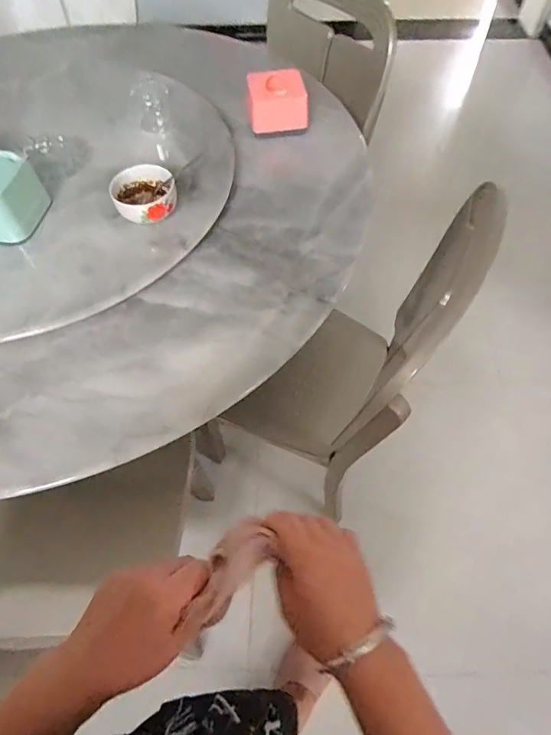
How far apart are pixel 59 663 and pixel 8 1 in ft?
5.162

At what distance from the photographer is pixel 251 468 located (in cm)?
134.5

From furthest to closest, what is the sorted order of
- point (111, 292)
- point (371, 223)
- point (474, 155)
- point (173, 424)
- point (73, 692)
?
point (474, 155), point (371, 223), point (111, 292), point (173, 424), point (73, 692)

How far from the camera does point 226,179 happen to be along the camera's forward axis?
811mm

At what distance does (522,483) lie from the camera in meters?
1.980

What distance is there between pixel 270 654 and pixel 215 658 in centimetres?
13.9

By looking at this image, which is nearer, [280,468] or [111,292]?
[111,292]

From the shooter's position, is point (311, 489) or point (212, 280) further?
point (311, 489)

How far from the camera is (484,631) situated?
6.458ft

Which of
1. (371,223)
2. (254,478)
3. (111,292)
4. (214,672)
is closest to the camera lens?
(111,292)

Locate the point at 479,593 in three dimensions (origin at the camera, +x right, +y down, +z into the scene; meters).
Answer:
(0.917, 1.017, 1.966)

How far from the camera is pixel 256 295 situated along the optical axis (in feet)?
2.303

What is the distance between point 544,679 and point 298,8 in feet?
8.306

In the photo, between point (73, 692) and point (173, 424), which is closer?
point (73, 692)

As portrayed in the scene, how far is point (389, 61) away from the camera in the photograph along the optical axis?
3.107 ft

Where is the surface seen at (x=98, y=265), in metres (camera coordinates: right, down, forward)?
(-0.275, -0.159, 0.679)

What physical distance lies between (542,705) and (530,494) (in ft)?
2.722

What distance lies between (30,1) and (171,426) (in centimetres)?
133.8

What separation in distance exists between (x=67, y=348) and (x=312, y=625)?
51.4cm

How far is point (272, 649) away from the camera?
110.3 centimetres

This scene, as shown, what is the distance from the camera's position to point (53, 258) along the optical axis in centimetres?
67.4

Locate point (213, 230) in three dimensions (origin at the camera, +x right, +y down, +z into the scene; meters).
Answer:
(-0.107, -0.238, 0.758)

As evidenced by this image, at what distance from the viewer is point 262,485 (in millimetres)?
1354
